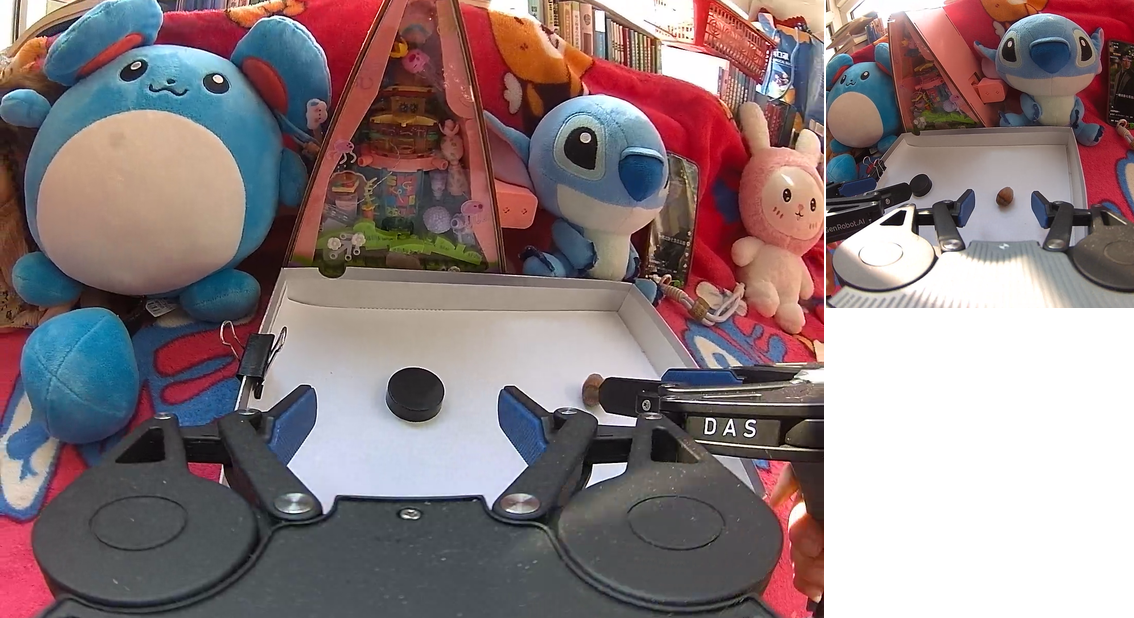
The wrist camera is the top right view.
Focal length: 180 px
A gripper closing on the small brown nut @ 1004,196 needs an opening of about 0.019 metres.
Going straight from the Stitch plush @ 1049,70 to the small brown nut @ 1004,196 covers 0.156 metres.
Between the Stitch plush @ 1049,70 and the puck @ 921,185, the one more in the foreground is the Stitch plush.
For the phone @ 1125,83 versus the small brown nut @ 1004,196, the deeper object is the phone.
